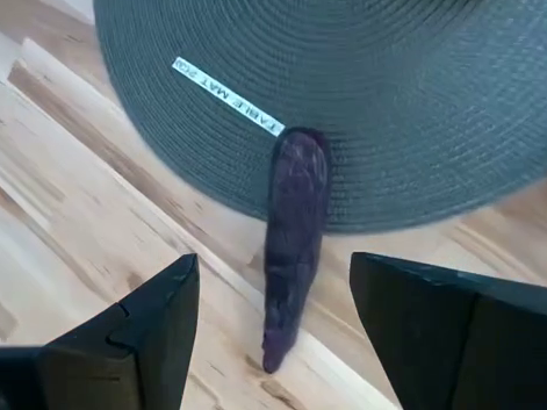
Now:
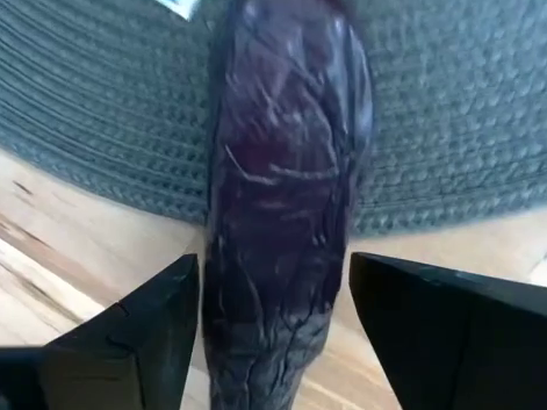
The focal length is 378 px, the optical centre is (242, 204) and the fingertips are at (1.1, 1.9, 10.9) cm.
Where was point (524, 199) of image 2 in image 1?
[423, 219]
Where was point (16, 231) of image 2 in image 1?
[192, 225]
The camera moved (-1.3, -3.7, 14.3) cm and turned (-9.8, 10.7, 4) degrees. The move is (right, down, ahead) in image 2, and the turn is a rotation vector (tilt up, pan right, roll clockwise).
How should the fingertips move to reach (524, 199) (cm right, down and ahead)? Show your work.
Match in image 1: (423, 219)
Lens distortion: small
Without the rotation = (423, 219) rotated by (9.8, -10.7, -4) degrees = (342, 145)
Parallax in x = 342 − 524 = -182 px
Pixels from centre = 342 − 242 = 100 px
Depth = (focal length × move right − pixels from centre × move ahead) / parallax = (378 × (-1.3) − 100 × 14.3) / (-182) = (-491.4 − 1430) / (-182) = -1921.4 / (-182) = 10.6 cm
Right of the camera = (x − centre x) × depth / focal length = (524 − 242) × 10.6 / 378 = 7.9 cm
Down from the camera = (y − centre y) × depth / focal length = (199 − 204) × 10.6 / 378 = -0.1 cm
Offset = (right, down, depth) − fingertips = (7.9, -0.1, 10.6) − (1.1, 1.9, 10.9) = (6.8, -2.0, -0.3) cm
Between the fingers? no
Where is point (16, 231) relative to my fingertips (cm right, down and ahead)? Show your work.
Match in image 1: (192, 225)
Lens distortion: small
Without the rotation = (192, 225) rotated by (9.8, -10.7, -4) degrees = (116, 166)
Parallax in x = 116 − 16 = 100 px
Pixels from centre = 116 − 242 = -126 px
Depth = (focal length × move right − pixels from centre × move ahead) / parallax = (378 × (-1.3) − (-126) × 14.3) / 100 = (-491.4 − (-1801.8)) / 100 = 1310.4 / 100 = 13.1 cm
Right of the camera = (x − centre x) × depth / focal length = (16 − 242) × 13.1 / 378 = -7.8 cm
Down from the camera = (y − centre y) × depth / focal length = (231 − 204) × 13.1 / 378 = 0.9 cm
Offset = (right, down, depth) − fingertips = (-7.8, 0.9, 13.1) − (1.1, 1.9, 10.9) = (-8.9, -1.0, 2.2) cm
Between the fingers? no
